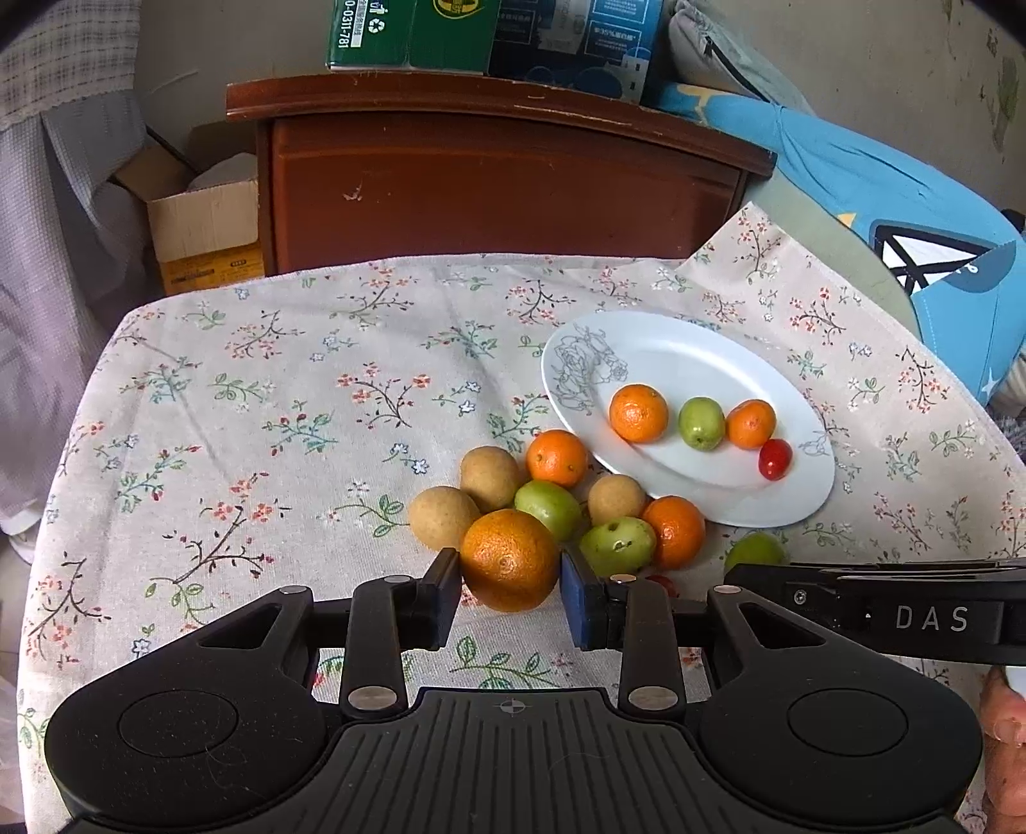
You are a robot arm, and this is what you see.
Q: What width must the gripper clear to close on the small orange @ column 639, row 415, in meters?
A: Around 0.033 m.
Q: What's farther from the viewpoint: the small orange @ column 639, row 415 or the white plate?
A: The white plate.
Q: Roughly how far is the green fruit @ column 699, row 421 from the blue carton @ column 582, row 44 in the actual scene, in meters?
A: Around 0.514 m.
